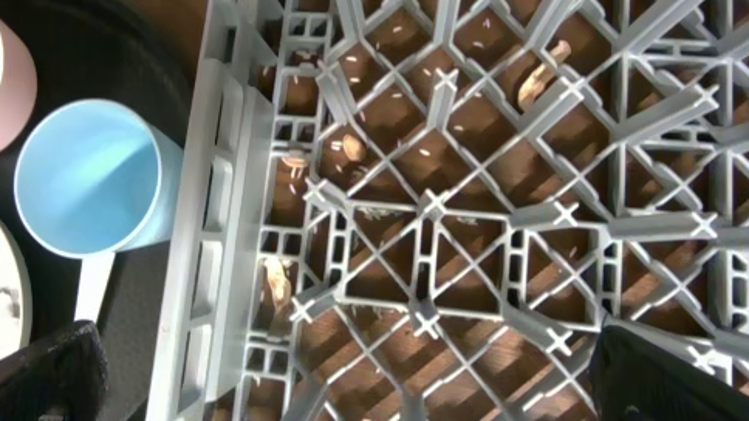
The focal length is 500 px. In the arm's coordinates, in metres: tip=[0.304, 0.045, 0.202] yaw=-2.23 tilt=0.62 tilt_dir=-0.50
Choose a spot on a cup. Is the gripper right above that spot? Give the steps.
Cup: pixel (99, 161)
Spot straight below the gripper: (380, 289)
Gap right in the picture ~ -0.161 m
Gap up in the picture ~ 0.071 m
Picture right, in the arm's axes = (cos(yaw), sin(yaw)) = (cos(-2.23), sin(-2.23)) = (-0.612, -0.790)
Picture up, in the arm's axes = (-sin(yaw), cos(yaw)) = (0.790, -0.612)
Move = gap right * picture right + gap up * picture up = -0.161 * (-0.612, -0.790) + 0.071 * (0.790, -0.612) = (0.155, 0.084) m
Goal = tip + move = (0.304, 0.045) + (0.155, 0.084) = (0.459, 0.129) m
Length of the move = sqrt(0.155**2 + 0.084**2) = 0.176 m
Lined up (within 0.02 m)? 0.176 >= 0.02, so no
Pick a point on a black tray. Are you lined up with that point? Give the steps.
Black tray: pixel (102, 58)
Spot straight below the gripper: (380, 289)
Gap right in the picture ~ -0.188 m
Gap up in the picture ~ 0.150 m
Picture right, in the arm's axes = (cos(yaw), sin(yaw)) = (cos(-2.23), sin(-2.23)) = (-0.612, -0.790)
Picture up, in the arm's axes = (-sin(yaw), cos(yaw)) = (0.790, -0.612)
Move = gap right * picture right + gap up * picture up = -0.188 * (-0.612, -0.790) + 0.150 * (0.790, -0.612) = (0.234, 0.057) m
Goal = tip + move = (0.304, 0.045) + (0.234, 0.057) = (0.538, 0.102) m
Length of the move = sqrt(0.234**2 + 0.057**2) = 0.241 m
Lined up (within 0.02 m)? 0.241 >= 0.02, so no
